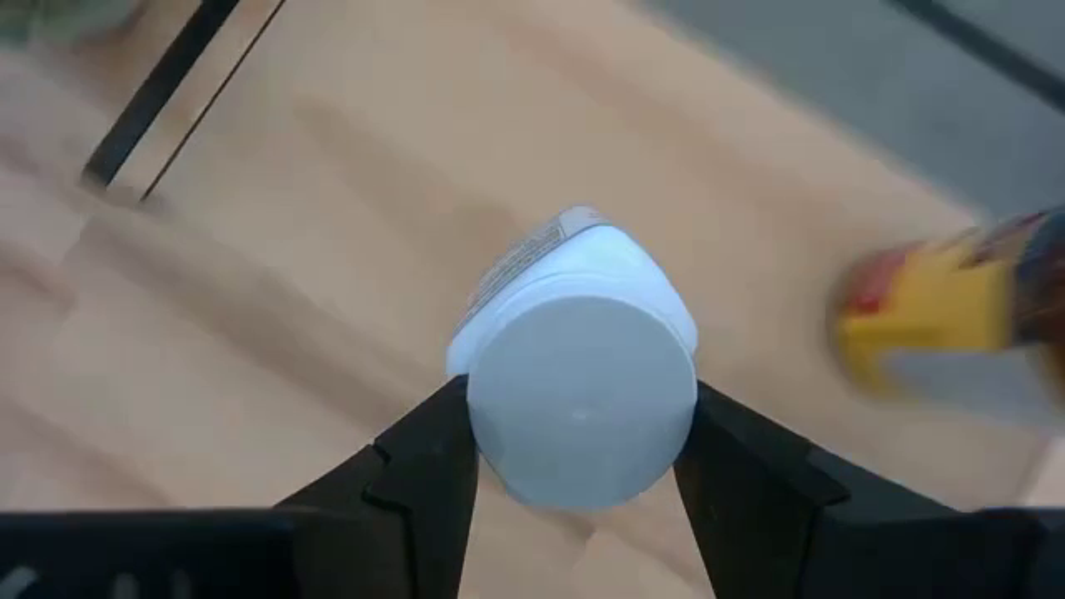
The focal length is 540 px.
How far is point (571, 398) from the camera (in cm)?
8.7
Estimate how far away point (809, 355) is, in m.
0.24
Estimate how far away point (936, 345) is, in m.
0.19
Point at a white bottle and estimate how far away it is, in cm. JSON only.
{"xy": [574, 341], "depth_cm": 8.6}
